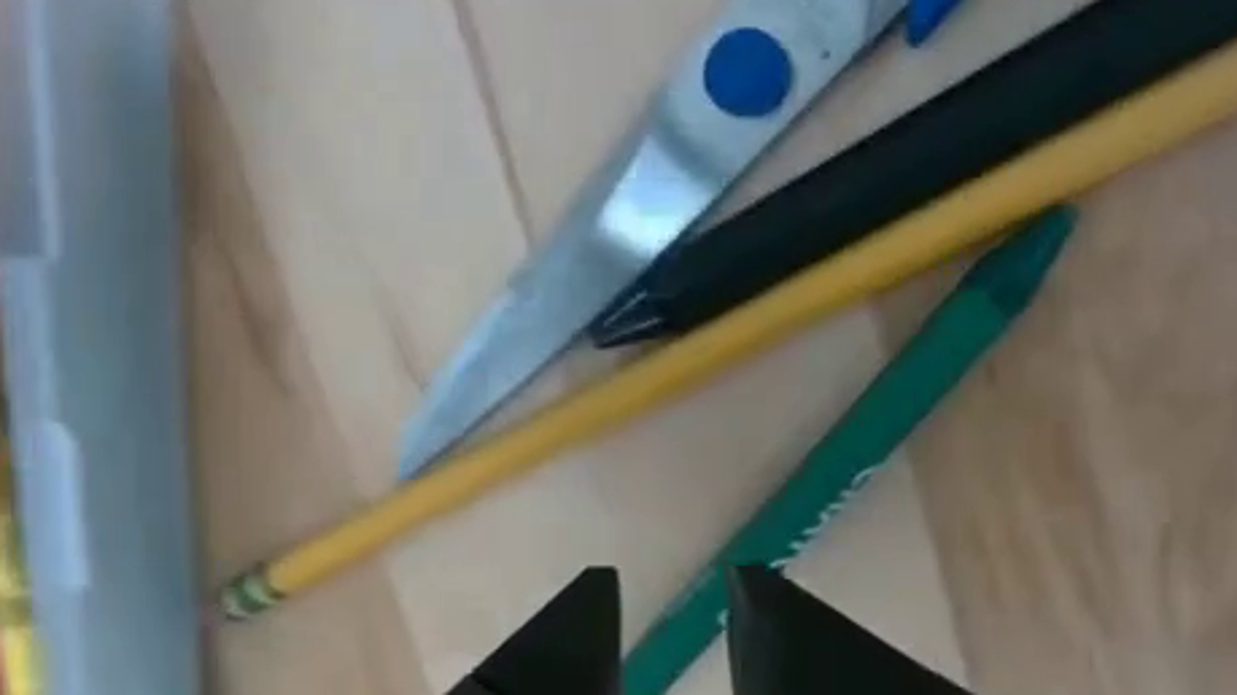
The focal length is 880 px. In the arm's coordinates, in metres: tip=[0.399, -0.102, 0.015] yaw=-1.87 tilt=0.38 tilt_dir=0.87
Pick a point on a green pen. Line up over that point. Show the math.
Green pen: at (863, 448)
Where the gripper would land: (719, 557)
Error right in the image ≈ 0.019 m
Error up in the image ≈ 0.019 m
Image right, in the arm's axes = (cos(yaw), sin(yaw)) = (cos(-1.87), sin(-1.87)) = (-0.295, -0.956)
Image up, in the arm's axes = (-sin(yaw), cos(yaw)) = (0.956, -0.295)
Move = error right * image right + error up * image up = 0.019 * (-0.295, -0.956) + 0.019 * (0.956, -0.295) = (0.013, -0.024) m
Goal = tip + move = (0.399, -0.102) + (0.013, -0.024) = (0.412, -0.126) m
Length of the move = sqrt(0.013^2 + (-0.024)^2) = 0.027 m
Already lined up (within 0.02 m)? 0.027 >= 0.02, so no
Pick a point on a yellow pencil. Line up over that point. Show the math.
Yellow pencil: at (809, 286)
Where the gripper would land: (719, 557)
Error right in the image ≈ 0.012 m
Error up in the image ≈ 0.039 m
Image right, in the arm's axes = (cos(yaw), sin(yaw)) = (cos(-1.87), sin(-1.87)) = (-0.295, -0.956)
Image up, in the arm's axes = (-sin(yaw), cos(yaw)) = (0.956, -0.295)
Move = error right * image right + error up * image up = 0.012 * (-0.295, -0.956) + 0.039 * (0.956, -0.295) = (0.034, -0.023) m
Goal = tip + move = (0.399, -0.102) + (0.034, -0.023) = (0.433, -0.125) m
Length of the move = sqrt(0.034^2 + (-0.023)^2) = 0.041 m
Already lined up (within 0.02 m)? 0.041 >= 0.02, so no
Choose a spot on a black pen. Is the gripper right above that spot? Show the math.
Black pen: at (971, 152)
Where the gripper would land: (719, 557)
Error right in the image ≈ 0.030 m
Error up in the image ≈ 0.055 m
Image right, in the arm's axes = (cos(yaw), sin(yaw)) = (cos(-1.87), sin(-1.87)) = (-0.295, -0.956)
Image up, in the arm's axes = (-sin(yaw), cos(yaw)) = (0.956, -0.295)
Move = error right * image right + error up * image up = 0.030 * (-0.295, -0.956) + 0.055 * (0.956, -0.295) = (0.044, -0.045) m
Goal = tip + move = (0.399, -0.102) + (0.044, -0.045) = (0.443, -0.147) m
Length of the move = sqrt(0.044^2 + (-0.045)^2) = 0.063 m
Lined up (within 0.02 m)? 0.063 >= 0.02, so no
